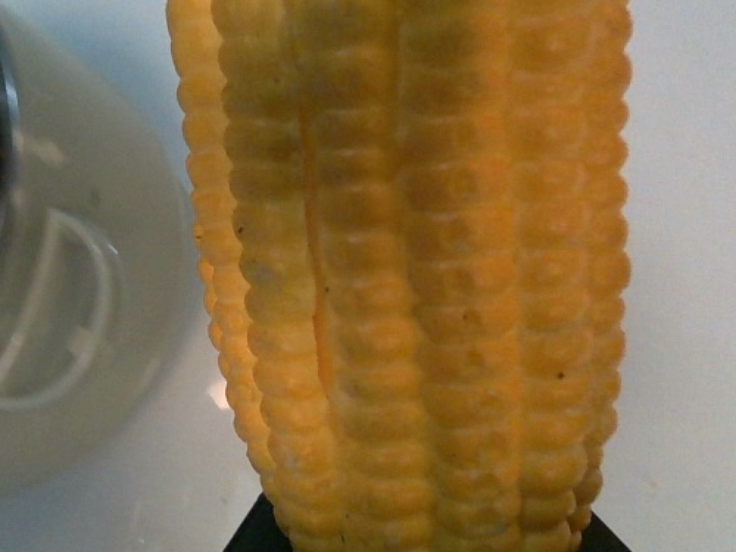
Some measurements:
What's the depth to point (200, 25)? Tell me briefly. Somewhere near 64 mm.
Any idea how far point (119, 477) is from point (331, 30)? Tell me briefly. About 329 mm.
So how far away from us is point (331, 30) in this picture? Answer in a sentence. It's 55 mm away.
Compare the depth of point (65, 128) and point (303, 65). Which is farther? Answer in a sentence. My answer is point (65, 128).
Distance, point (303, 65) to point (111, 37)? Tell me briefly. Somewhere around 397 mm.
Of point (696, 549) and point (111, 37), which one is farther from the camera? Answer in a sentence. That would be point (111, 37).
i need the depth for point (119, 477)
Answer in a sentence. I'd estimate 322 mm.
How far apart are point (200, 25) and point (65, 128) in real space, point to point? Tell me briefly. Estimated: 181 mm.
